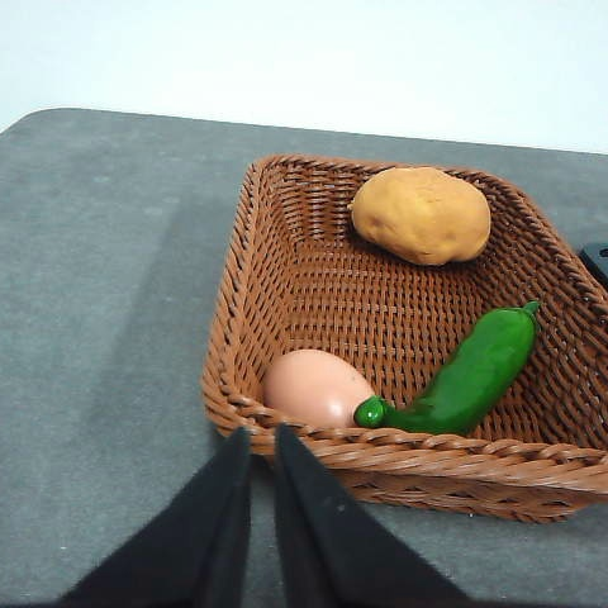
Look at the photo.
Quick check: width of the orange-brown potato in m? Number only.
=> 0.091
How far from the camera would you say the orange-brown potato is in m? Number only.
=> 0.372
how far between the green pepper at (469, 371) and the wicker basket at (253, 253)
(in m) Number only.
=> 0.124
